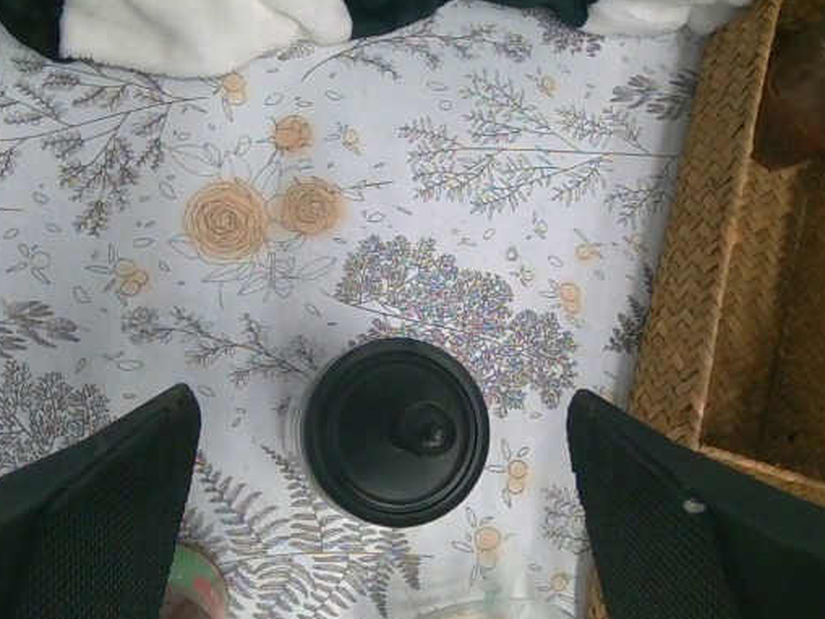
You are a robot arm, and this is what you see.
- In this image, is the black-lidded jar at <423, 426> narrower than 3 inches? Yes or no?
- Yes.
- Depth of the wicker tray at <752, 367> from the viewer?
- About 15.0 inches.
- Can you tell how far the black-lidded jar at <423, 426> is from the camera?
- About 7.6 inches.
